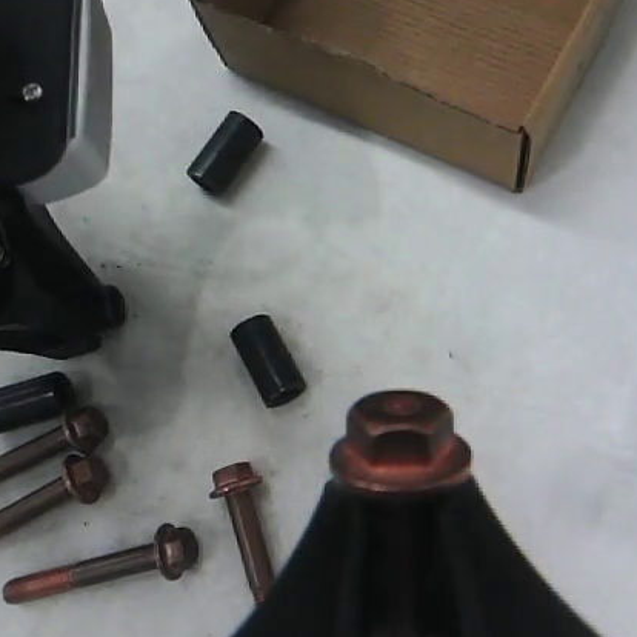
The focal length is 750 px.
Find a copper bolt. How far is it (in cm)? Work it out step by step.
Pixel: (170, 554)
Edge pixels: (43, 598), (198, 541)
Size in pixels = sqrt((198 - 43)^2 + (598 - 541)^2) = 165 px
Actual size: about 6.2 cm
Distance from the camera = focal length * actual size / size in pixels = 750 * 6.2 / 165 = 28.2 cm
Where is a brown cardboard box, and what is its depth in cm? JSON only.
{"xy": [460, 62], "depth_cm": 31.9}
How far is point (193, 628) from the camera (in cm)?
27.5
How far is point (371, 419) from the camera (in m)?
0.102
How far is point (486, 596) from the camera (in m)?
0.082
